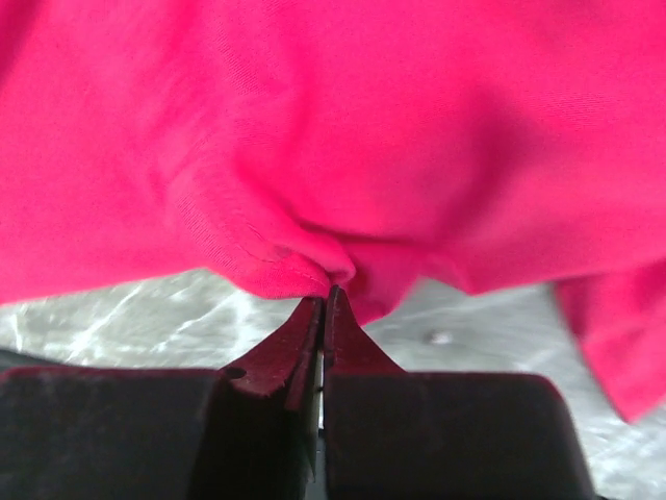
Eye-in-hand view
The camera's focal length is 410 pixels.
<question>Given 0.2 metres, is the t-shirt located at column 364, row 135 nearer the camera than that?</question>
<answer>yes</answer>
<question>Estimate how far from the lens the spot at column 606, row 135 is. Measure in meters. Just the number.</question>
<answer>0.136</answer>
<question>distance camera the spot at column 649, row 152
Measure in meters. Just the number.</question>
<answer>0.139</answer>
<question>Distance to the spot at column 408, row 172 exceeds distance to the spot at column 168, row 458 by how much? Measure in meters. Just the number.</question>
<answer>0.113</answer>
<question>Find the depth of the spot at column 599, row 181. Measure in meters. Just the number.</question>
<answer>0.143</answer>
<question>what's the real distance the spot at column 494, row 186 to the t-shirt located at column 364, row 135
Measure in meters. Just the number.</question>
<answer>0.050</answer>
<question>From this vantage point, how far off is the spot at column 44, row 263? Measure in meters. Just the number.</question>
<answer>0.145</answer>
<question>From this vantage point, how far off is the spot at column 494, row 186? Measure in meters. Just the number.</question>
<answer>0.145</answer>
